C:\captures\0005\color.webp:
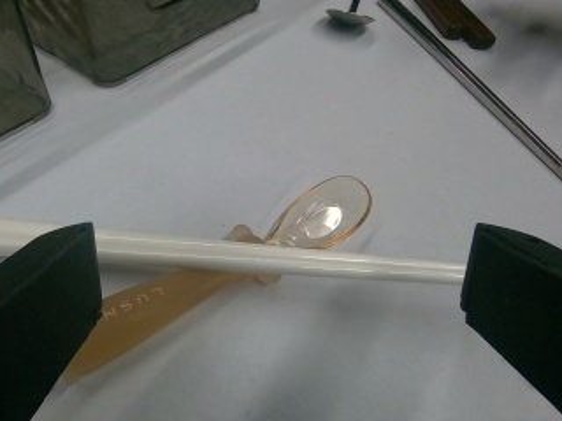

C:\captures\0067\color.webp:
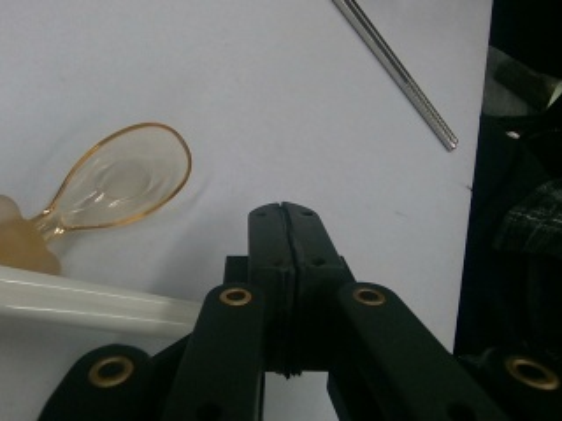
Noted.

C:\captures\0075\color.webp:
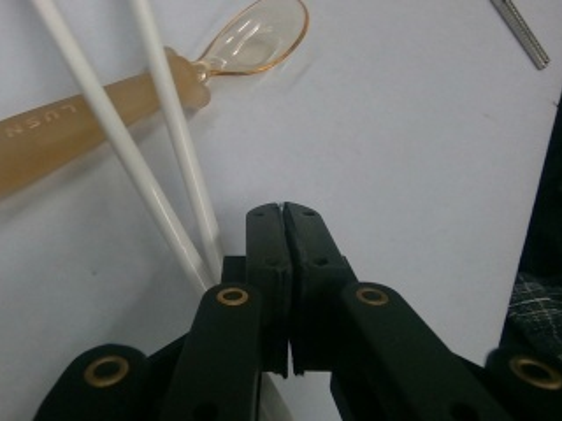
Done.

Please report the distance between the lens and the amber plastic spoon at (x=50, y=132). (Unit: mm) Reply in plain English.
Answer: It's about 108 mm away.
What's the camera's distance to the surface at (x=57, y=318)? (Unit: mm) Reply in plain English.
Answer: About 104 mm from the camera.
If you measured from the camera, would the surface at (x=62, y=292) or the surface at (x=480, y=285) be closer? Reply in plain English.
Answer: The closer one is the surface at (x=62, y=292).
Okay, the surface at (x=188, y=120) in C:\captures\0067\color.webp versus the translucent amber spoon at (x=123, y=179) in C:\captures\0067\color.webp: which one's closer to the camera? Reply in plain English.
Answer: Pretty sure it's the translucent amber spoon at (x=123, y=179) in C:\captures\0067\color.webp.
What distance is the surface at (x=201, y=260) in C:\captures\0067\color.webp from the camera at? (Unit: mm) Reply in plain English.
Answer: Somewhere near 128 mm.
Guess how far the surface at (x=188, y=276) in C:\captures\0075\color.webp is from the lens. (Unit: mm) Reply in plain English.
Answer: Depth: 117 mm.
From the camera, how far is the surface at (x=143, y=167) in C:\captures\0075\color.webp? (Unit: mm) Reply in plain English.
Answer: The camera is 122 mm from the surface at (x=143, y=167) in C:\captures\0075\color.webp.
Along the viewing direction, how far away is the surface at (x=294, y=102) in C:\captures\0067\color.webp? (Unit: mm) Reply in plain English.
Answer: Approximately 175 mm.
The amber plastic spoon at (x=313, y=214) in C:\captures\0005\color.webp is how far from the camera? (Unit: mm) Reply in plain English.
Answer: Close to 175 mm.
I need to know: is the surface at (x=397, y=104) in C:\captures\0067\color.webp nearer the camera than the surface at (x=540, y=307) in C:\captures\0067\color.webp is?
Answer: Yes.
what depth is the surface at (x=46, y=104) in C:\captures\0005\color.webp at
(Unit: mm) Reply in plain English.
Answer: It's roughly 180 mm from the lens.
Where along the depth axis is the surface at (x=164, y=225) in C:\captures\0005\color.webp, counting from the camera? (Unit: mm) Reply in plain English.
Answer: It's roughly 157 mm from the lens.
